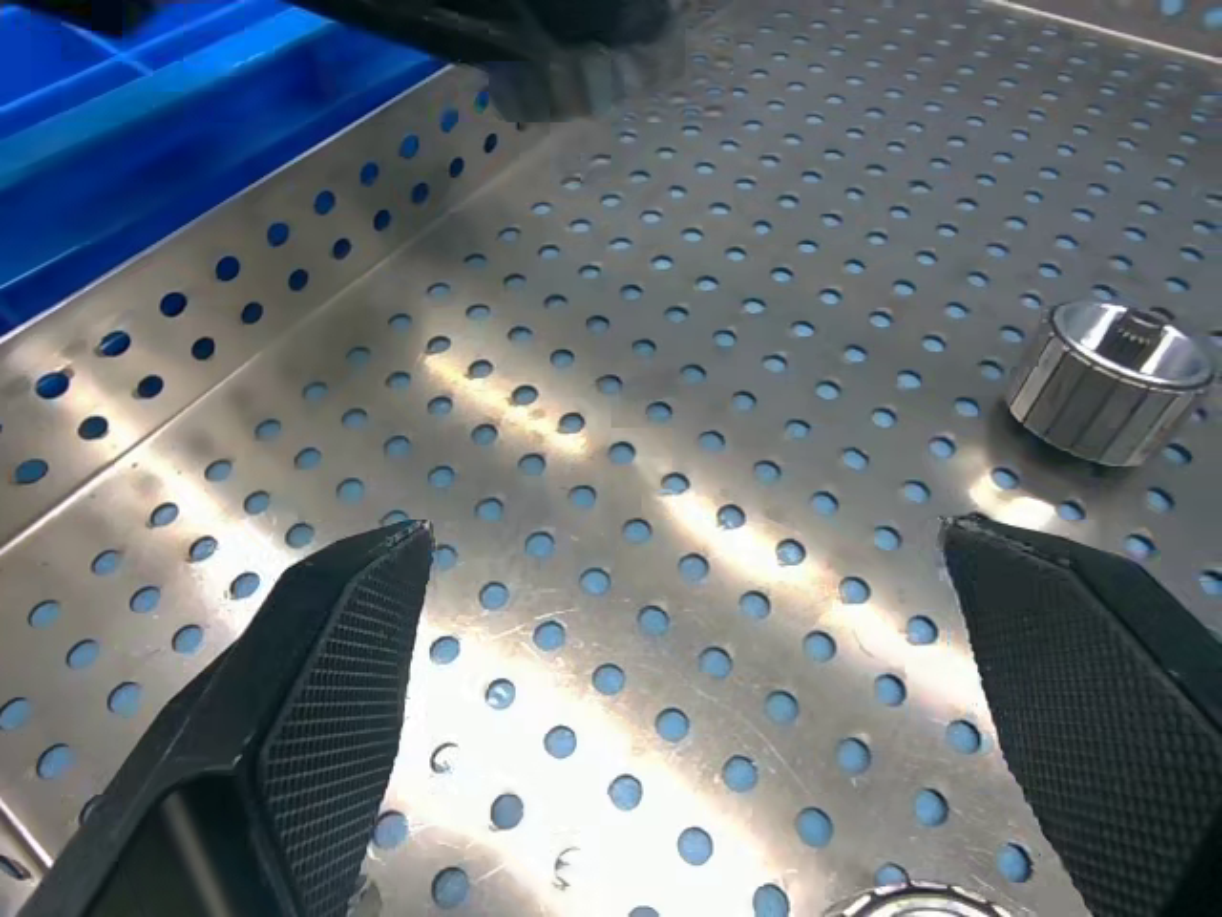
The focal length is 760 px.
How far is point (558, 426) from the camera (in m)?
0.194
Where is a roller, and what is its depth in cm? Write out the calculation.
Position in the image: (1110, 381)
Edges: (1067, 451), (1151, 312)
Span in the image = √((1151 - 1067)² + (451 - 312)²) = 162 px
Actual span ≈ 3.7 cm
Distance = focal length · actual span / span in the image = 760 · 3.7 / 162 = 17.4 cm
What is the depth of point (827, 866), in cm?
13.6
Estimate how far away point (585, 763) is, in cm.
14.8
